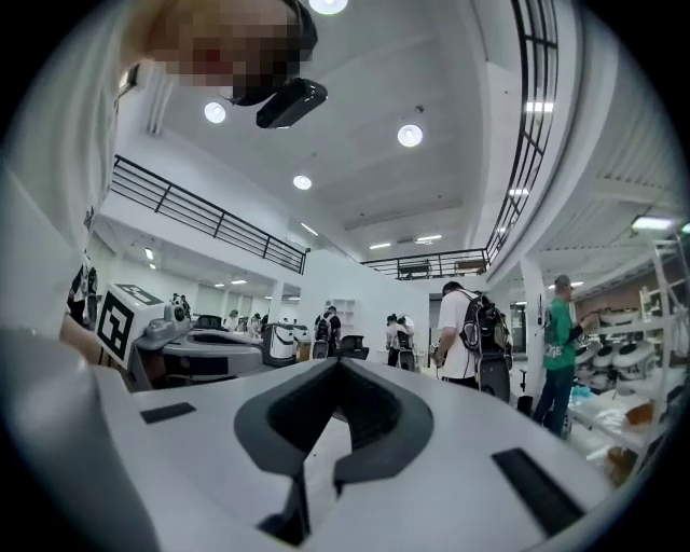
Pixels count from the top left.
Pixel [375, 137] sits 3.50 m from the camera.
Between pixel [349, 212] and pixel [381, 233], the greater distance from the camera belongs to pixel [381, 233].
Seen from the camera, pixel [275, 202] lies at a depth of 5.26 m.
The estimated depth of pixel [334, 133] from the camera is 3.53 m.
